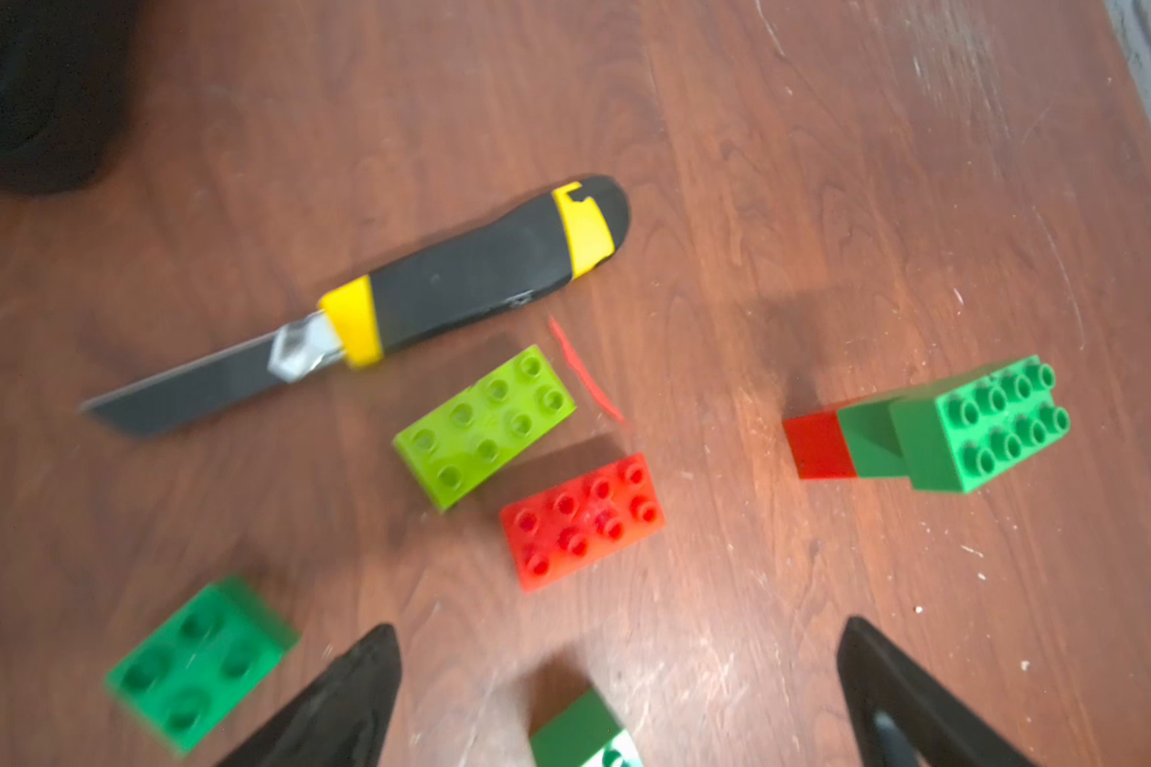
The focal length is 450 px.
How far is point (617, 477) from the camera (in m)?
0.19
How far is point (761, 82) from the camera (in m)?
0.29
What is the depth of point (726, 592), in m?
0.22
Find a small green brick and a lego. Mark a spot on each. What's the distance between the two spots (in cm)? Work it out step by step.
Small green brick: pixel (498, 416), depth ≈ 17.7 cm
Lego: pixel (224, 641), depth ≈ 13.9 cm
Gap in the image plane ≈ 9.7 cm
Depth gap = 17.7 − 13.9 = 3.8 cm
Total distance = √(gap in the image plane² + depth gap²) = √(9.7² + 3.8²) = 10.4 cm
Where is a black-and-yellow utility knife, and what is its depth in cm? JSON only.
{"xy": [516, 259], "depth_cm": 19.4}
